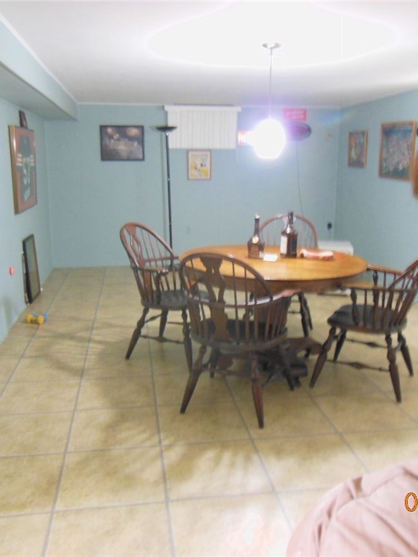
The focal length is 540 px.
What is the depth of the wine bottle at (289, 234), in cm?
370.5
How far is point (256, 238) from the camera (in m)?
3.66
